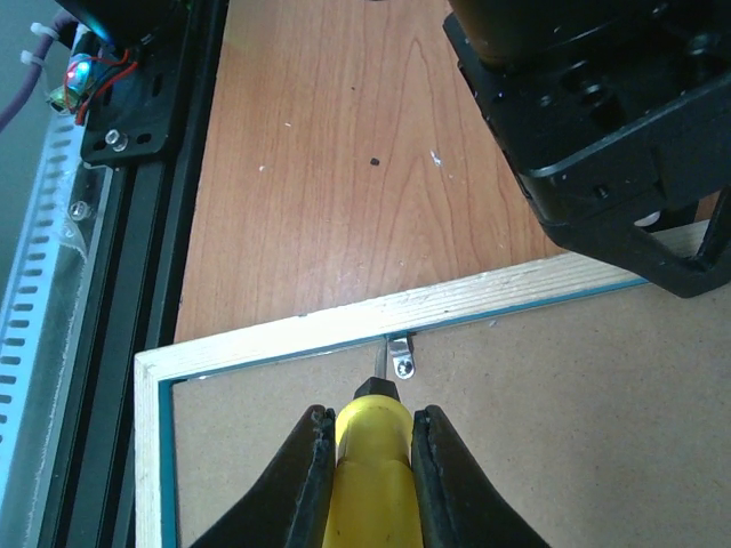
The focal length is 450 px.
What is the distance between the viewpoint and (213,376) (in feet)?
0.71

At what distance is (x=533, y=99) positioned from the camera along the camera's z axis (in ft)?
0.29

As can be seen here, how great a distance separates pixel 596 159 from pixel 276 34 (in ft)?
0.77

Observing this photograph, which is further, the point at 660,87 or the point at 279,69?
the point at 279,69

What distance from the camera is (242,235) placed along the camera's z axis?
0.23m

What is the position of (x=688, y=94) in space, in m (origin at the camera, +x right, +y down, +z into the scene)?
(0.049, -0.027, 0.068)

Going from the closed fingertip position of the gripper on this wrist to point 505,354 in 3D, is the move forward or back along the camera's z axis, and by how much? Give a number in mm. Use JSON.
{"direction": "forward", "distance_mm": 75}

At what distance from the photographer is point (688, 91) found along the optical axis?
68 mm

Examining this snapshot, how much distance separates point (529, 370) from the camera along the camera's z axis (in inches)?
6.51

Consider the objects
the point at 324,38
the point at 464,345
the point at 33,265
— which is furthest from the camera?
the point at 33,265

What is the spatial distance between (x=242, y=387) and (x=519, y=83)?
175 mm

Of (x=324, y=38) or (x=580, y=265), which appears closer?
(x=580, y=265)

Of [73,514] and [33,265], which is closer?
[73,514]

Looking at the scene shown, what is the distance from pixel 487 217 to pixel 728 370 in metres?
0.10

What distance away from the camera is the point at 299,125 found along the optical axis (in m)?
0.23

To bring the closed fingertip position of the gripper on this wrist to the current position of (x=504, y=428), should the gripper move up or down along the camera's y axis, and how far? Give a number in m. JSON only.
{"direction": "down", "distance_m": 0.025}

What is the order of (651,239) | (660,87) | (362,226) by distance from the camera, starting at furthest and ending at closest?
(362,226)
(651,239)
(660,87)

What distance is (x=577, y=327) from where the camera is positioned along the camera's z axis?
162 mm

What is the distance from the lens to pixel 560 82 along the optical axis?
0.09m

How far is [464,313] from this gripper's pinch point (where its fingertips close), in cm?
8.8

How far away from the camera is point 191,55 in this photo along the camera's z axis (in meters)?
0.27

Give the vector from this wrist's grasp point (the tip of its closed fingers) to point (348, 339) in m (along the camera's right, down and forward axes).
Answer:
(-0.008, -0.004, 0.091)

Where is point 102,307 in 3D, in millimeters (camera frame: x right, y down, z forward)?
(-148, 20, 250)

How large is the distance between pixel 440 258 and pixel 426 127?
0.211ft

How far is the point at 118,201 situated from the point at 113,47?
0.315 feet

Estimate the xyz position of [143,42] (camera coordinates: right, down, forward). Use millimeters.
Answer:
(-135, -139, 268)

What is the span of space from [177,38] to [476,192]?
0.680 ft
